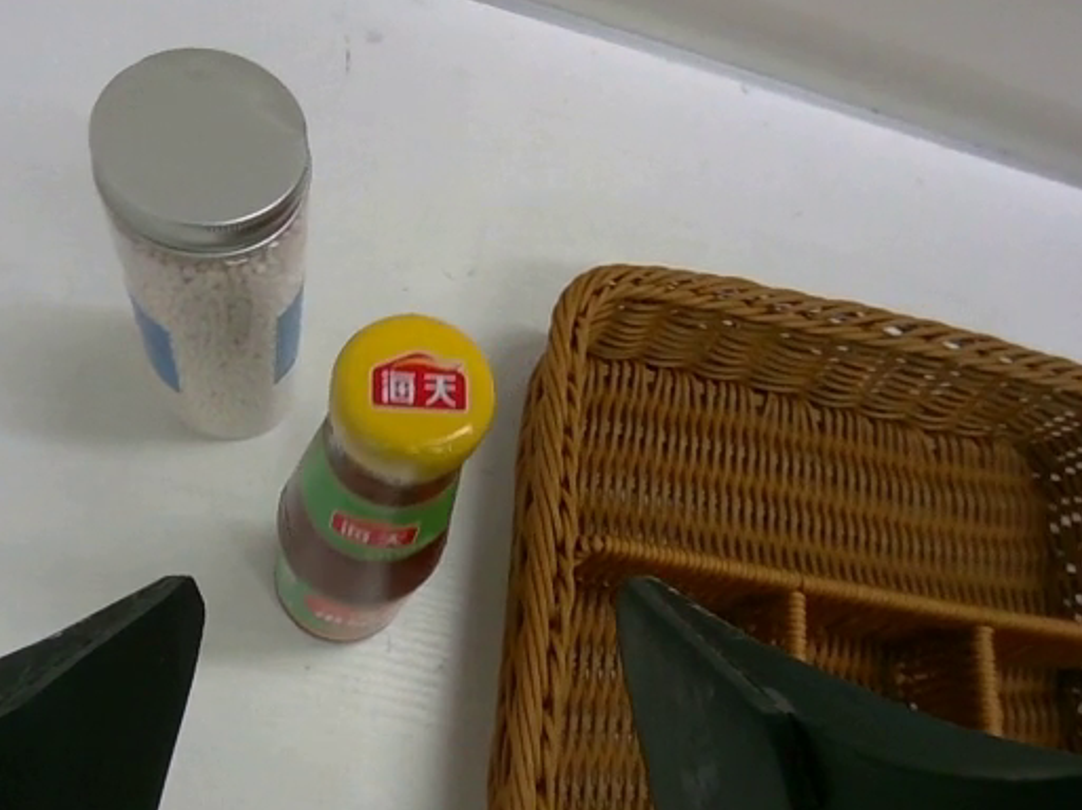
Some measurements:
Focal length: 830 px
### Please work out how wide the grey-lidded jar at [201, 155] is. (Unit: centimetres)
5.3

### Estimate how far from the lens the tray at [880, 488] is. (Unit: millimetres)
394

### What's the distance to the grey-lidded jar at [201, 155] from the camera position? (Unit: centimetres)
21.6

